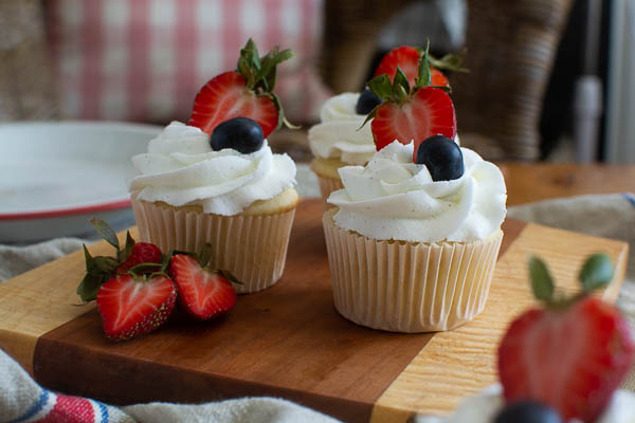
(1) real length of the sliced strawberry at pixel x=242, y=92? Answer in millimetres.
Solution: 50 millimetres
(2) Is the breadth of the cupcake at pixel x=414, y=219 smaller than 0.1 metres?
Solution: Yes
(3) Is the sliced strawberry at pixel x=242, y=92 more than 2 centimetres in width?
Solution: Yes
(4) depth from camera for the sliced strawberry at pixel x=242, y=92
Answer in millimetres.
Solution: 495 millimetres
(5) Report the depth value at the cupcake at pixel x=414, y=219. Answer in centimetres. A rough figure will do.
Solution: 44 centimetres
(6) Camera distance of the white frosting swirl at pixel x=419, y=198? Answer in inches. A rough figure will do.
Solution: 17 inches
